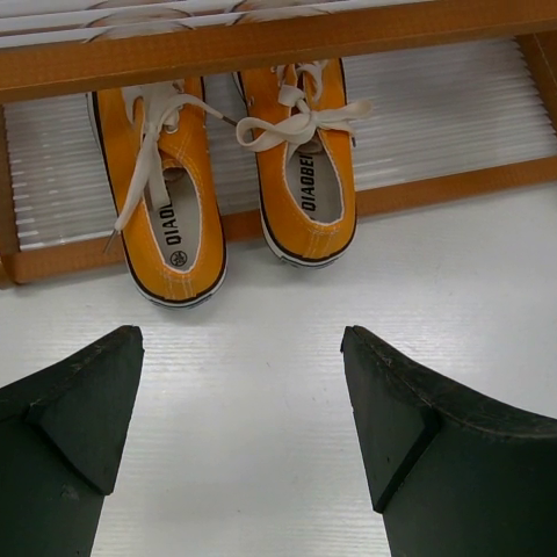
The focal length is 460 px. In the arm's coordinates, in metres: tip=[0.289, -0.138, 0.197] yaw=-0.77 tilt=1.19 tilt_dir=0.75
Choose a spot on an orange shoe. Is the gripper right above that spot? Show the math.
Orange shoe: pixel (152, 136)
Where the gripper would land: (223, 384)
Error right in the picture ≈ -0.048 m
Error up in the picture ≈ 0.137 m
Picture right, in the arm's axes = (cos(yaw), sin(yaw)) = (cos(-0.77), sin(-0.77)) = (0.718, -0.696)
Picture up, in the arm's axes = (-sin(yaw), cos(yaw)) = (0.696, 0.718)
Move = error right × picture right + error up × picture up = -0.048 × (0.718, -0.696) + 0.137 × (0.696, 0.718) = (0.061, 0.132) m
Goal = tip + move = (0.289, -0.138) + (0.061, 0.132) = (0.350, -0.006) m
Distance to move = √(0.061² + 0.132²) = 0.145 m
Lined up (within 0.02 m)? 0.145 ≥ 0.02, so no
